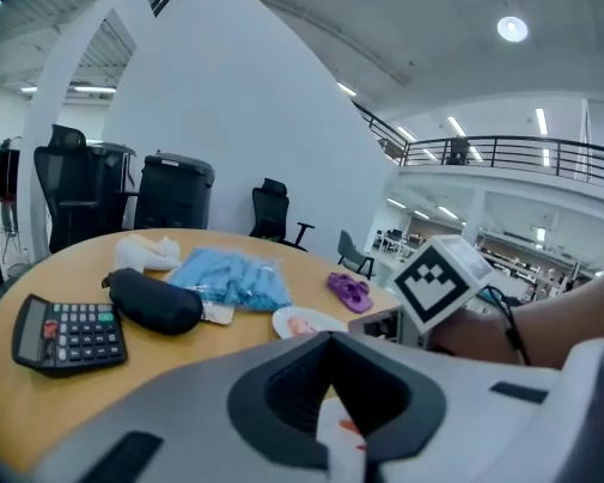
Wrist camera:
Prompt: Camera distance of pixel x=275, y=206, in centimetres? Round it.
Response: About 210 centimetres.

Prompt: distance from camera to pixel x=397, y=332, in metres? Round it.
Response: Maybe 0.15 metres.

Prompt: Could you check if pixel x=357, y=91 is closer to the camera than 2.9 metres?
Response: nope

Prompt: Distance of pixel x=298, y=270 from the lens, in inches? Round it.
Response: It's 24 inches away.

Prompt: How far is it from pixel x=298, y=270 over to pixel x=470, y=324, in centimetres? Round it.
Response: Around 53 centimetres.

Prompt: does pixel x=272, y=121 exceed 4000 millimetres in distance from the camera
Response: nope

